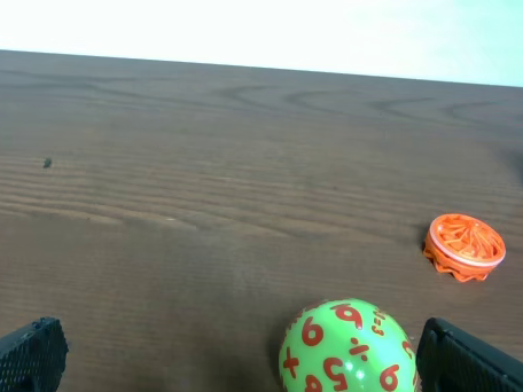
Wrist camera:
What left-right and up-down translation of the end effector aligns it with the ball located at (348,358), leaving depth alone? I need it in inches.

Move 1.9 inches right and 2.1 inches down.

Is the target, the disc located at (465,243), left or right of where the fingers are?

Right, judging by the image.

